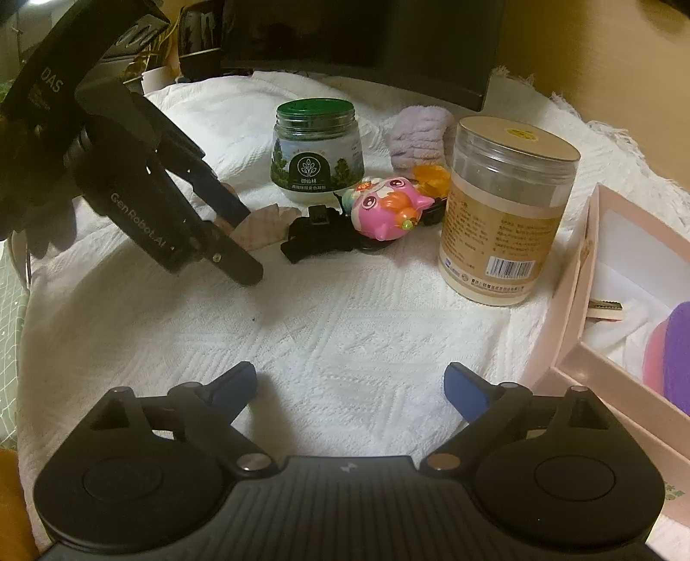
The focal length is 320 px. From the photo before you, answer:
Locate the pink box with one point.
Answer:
(573, 302)

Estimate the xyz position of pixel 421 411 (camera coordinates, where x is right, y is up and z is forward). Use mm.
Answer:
(35, -56, 141)

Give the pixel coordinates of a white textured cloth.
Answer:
(354, 327)

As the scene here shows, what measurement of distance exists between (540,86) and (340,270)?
0.346 meters

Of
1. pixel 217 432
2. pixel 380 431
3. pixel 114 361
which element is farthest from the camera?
pixel 114 361

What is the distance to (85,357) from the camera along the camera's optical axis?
0.155 m

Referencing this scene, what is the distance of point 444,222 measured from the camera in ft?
0.632

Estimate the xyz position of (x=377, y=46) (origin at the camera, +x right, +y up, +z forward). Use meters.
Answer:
(0.036, 0.285, 0.294)

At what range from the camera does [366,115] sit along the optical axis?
368 mm

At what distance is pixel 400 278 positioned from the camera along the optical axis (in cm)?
20.7

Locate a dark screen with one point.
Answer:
[367, 34]

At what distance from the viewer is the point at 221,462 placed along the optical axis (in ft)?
0.179

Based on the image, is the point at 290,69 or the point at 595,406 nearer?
the point at 595,406

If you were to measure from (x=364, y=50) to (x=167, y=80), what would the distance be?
36.42 inches

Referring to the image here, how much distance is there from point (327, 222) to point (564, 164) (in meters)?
0.156

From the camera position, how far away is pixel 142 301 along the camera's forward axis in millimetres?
189

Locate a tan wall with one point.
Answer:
[612, 56]

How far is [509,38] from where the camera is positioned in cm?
27.6

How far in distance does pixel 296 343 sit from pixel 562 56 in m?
0.418

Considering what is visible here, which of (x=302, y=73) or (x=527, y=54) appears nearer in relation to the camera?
(x=527, y=54)

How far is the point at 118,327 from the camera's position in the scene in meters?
0.173
